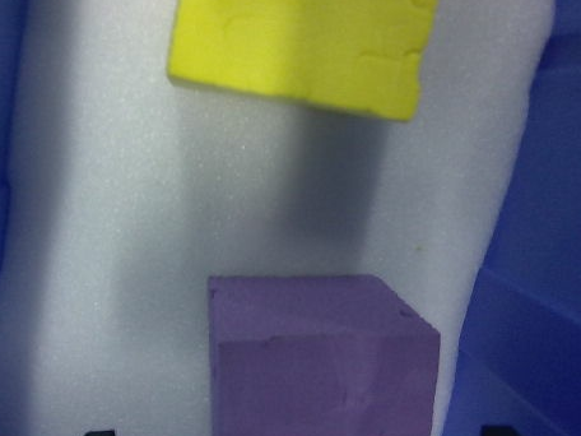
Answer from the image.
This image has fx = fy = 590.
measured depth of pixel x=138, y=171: 19.6 centimetres
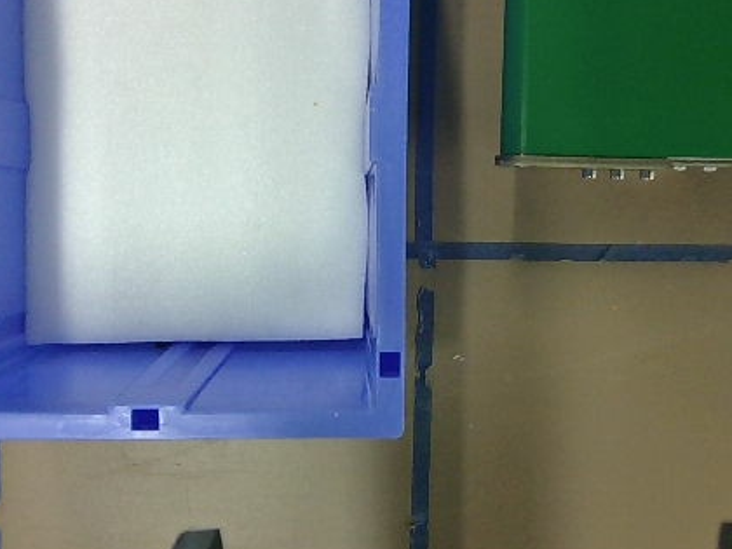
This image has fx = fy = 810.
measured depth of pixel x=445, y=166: 44.6 centimetres
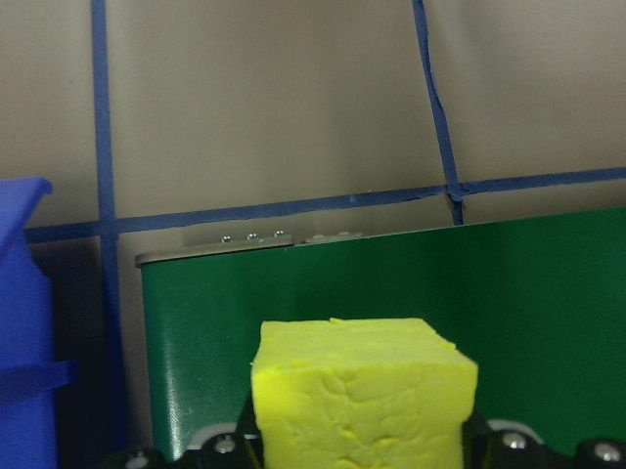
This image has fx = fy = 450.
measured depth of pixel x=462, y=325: 23.6 centimetres
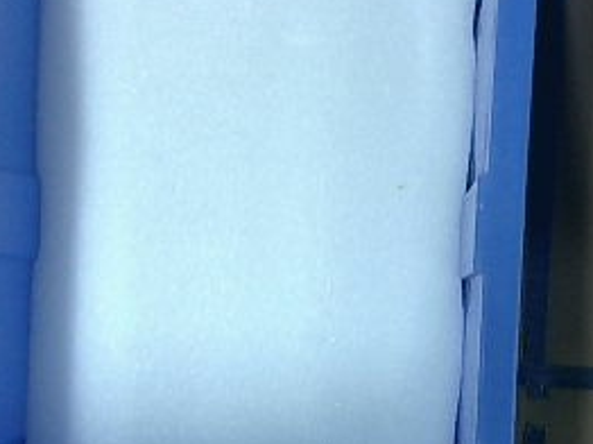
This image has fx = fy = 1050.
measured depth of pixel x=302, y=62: 42.3 centimetres
